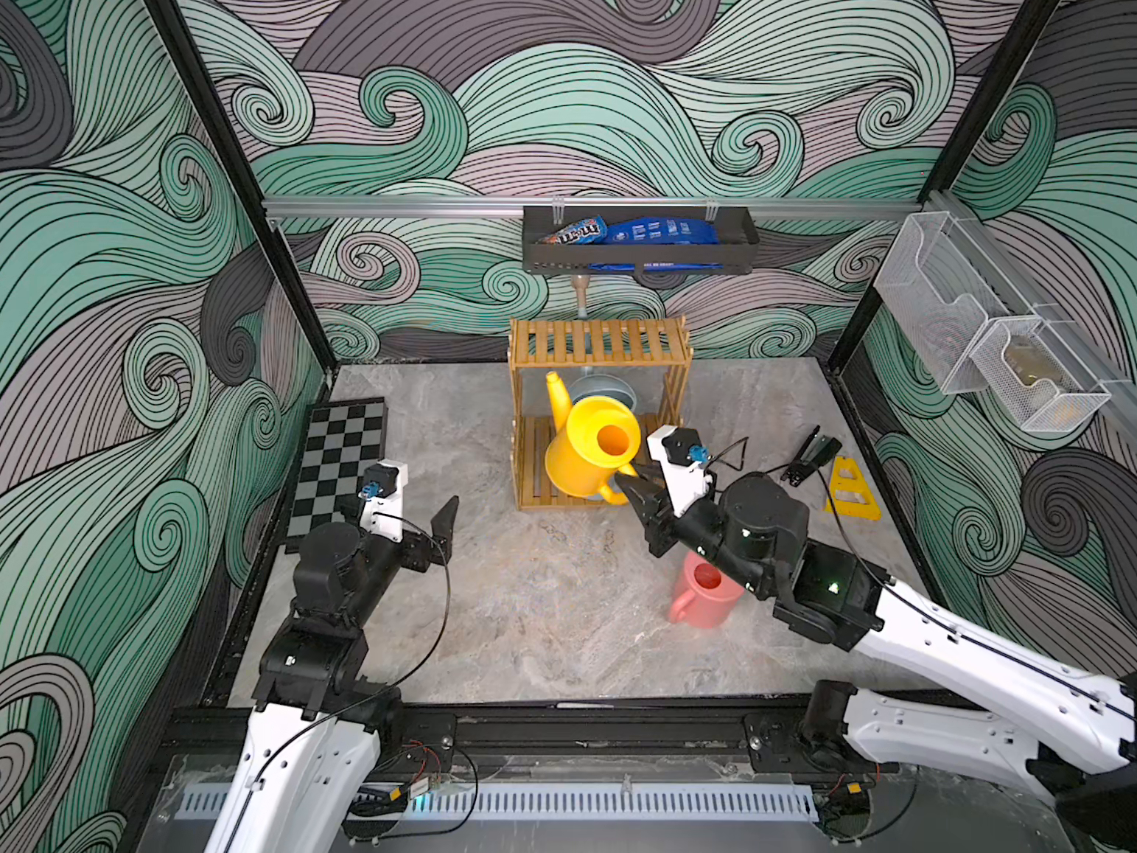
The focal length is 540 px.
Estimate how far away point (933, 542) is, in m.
0.968
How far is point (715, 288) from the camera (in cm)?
113.4
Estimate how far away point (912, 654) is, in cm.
45.8
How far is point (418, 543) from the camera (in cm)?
62.8
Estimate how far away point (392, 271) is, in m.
1.099
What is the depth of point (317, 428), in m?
1.071
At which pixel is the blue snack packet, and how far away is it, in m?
(702, 231), 0.942 m
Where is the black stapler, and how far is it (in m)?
(821, 449), 1.050 m
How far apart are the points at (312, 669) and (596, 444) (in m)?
0.367
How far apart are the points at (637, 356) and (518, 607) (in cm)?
45.2
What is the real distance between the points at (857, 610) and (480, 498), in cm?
67.8
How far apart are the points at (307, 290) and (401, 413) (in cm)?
32.4
